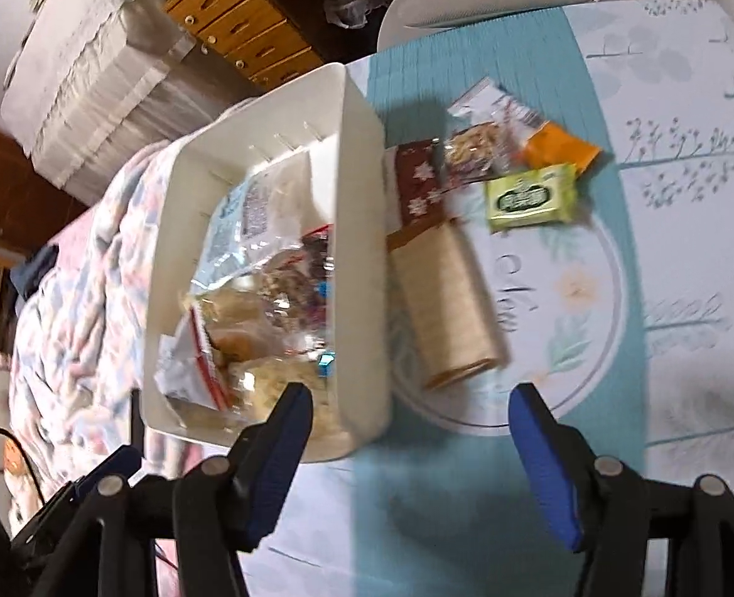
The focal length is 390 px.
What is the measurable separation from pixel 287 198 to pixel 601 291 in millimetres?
288

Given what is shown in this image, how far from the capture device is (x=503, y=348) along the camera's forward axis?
0.261m

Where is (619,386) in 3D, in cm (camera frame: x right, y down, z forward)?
(16.8, 6.1, 21.4)

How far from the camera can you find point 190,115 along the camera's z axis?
1.346m

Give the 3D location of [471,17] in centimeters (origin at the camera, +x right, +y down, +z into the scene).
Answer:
(10.3, -30.4, 32.3)

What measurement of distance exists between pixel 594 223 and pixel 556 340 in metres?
0.092

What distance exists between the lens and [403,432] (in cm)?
28.6

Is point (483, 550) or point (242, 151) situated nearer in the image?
point (483, 550)

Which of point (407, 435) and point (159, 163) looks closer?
point (407, 435)

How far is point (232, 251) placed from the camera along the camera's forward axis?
1.096 ft

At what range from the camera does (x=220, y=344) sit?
0.338m

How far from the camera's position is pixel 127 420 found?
73.2cm

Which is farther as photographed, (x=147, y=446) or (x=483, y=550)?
(x=147, y=446)

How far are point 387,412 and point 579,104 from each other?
302 millimetres

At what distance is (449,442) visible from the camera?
26.7 centimetres

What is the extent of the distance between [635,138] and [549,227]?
0.111 meters

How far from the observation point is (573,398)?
229mm

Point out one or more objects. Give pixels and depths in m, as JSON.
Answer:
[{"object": "brown tube", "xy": [449, 296], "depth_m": 0.275}, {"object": "green packet", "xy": [527, 198], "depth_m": 0.248}, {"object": "white bin", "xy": [361, 207], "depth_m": 0.283}]
